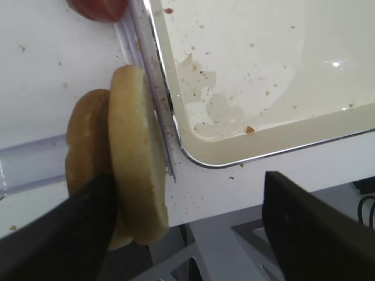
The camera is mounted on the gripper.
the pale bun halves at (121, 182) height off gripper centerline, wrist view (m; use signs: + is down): -0.006
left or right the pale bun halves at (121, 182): left
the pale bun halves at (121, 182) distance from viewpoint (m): 0.117
